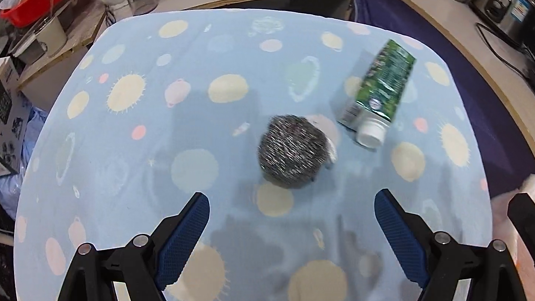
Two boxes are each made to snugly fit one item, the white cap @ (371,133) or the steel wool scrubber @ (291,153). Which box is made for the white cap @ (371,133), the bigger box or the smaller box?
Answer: The smaller box
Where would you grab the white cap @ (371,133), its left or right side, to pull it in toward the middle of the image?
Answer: Left
